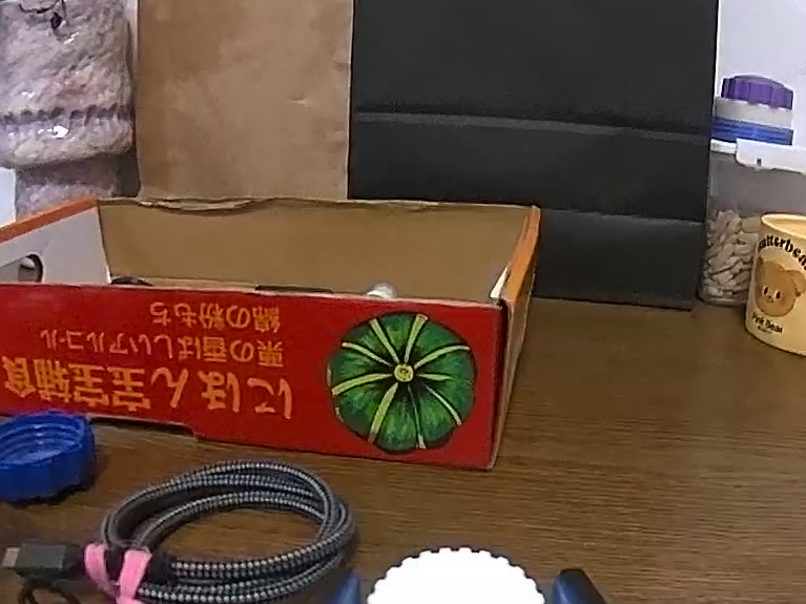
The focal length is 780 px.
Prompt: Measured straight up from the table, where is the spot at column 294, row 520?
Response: Its height is 0.0 cm.

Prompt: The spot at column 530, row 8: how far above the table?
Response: It's 20.6 cm up.

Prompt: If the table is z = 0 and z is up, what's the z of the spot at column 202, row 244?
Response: Its height is 3.6 cm.

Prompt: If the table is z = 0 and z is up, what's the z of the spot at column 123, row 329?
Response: It's 5.2 cm up.

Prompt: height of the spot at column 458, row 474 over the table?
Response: Its height is 0.0 cm.

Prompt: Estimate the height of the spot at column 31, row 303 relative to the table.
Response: It's 6.2 cm up.

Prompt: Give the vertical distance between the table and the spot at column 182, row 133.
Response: It's 11.0 cm up.

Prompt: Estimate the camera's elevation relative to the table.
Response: The camera is at 15.6 cm.

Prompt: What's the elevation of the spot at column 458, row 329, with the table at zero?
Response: Its height is 6.1 cm.

